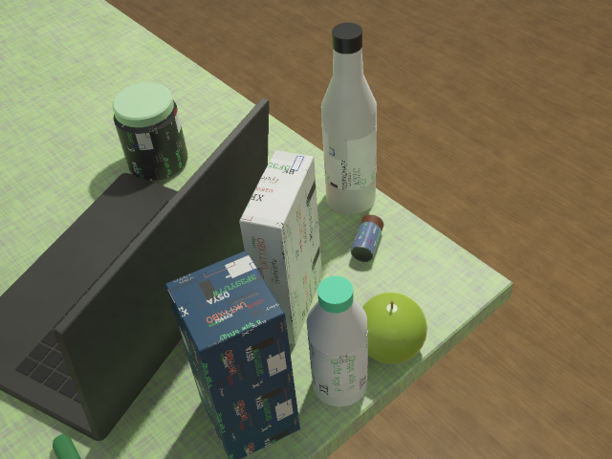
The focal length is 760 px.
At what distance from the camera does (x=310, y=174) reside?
713 millimetres

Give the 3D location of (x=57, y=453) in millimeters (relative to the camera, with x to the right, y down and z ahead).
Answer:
(-228, 206, 701)

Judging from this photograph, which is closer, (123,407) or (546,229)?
(123,407)

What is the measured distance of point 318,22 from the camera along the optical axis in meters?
2.818

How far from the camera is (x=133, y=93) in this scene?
922 millimetres

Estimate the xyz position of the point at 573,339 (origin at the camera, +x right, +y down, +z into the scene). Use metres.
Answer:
(0.637, 0.263, 1.818)

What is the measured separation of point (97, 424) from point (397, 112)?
189.4 cm

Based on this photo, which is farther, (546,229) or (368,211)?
(546,229)

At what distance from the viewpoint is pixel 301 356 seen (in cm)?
77.2

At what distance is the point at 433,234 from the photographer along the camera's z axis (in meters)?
0.873

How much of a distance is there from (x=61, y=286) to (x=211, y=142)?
0.284 m

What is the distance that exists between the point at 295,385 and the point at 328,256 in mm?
169

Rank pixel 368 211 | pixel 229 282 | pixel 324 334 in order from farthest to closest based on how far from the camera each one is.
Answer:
pixel 368 211, pixel 324 334, pixel 229 282

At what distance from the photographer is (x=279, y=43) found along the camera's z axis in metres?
2.740

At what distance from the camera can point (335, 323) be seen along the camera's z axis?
2.126 ft

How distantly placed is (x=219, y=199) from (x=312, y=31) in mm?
2167

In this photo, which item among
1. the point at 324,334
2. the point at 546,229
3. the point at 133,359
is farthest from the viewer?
the point at 546,229

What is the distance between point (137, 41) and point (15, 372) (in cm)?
60.3

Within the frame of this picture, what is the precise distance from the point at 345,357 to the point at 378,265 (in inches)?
7.77

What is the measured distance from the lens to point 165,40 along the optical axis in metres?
2.796

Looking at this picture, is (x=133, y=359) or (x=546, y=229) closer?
(x=133, y=359)

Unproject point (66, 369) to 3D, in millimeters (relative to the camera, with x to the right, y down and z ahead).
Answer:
(-240, 140, 763)

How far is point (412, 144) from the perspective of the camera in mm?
2326
